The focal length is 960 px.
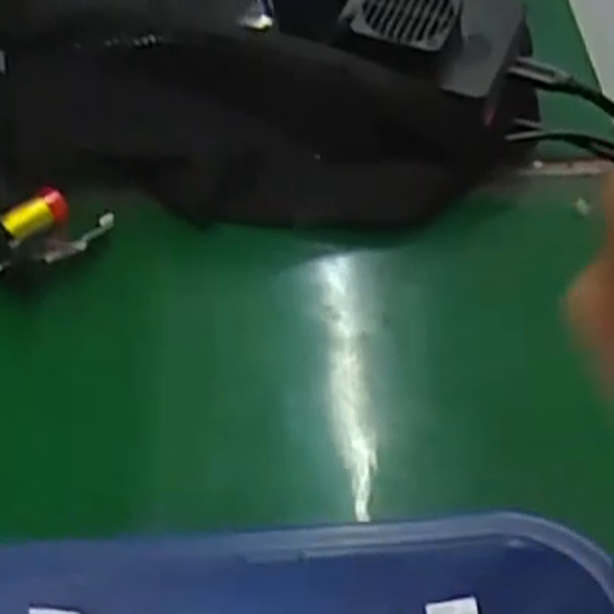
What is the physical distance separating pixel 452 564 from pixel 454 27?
0.24 metres

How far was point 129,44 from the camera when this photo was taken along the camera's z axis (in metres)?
0.42

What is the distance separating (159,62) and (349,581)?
0.24m

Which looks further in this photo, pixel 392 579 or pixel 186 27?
pixel 186 27

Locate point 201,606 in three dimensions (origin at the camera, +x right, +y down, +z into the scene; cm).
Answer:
(-3.2, 9.1, 28.7)

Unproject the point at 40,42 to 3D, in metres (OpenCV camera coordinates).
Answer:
(-0.113, -0.112, 0.424)

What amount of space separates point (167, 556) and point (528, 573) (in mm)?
109

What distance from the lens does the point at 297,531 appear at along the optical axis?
28.7 centimetres

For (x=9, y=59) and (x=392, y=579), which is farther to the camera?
(x=9, y=59)

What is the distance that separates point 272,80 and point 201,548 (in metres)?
0.20

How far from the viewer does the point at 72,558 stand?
287mm

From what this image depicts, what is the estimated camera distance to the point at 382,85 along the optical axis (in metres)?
0.41

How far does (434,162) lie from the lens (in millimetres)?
423

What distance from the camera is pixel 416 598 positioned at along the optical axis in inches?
11.36

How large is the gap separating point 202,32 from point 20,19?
3.05 inches

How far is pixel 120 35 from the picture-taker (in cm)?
42.6

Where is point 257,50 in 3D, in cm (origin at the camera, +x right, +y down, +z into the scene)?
(-2.0, -10.6, 41.3)

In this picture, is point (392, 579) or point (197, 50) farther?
point (197, 50)

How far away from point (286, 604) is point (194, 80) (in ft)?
0.74

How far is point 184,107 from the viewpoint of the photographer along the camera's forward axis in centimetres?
41.5

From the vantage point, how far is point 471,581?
28.8cm
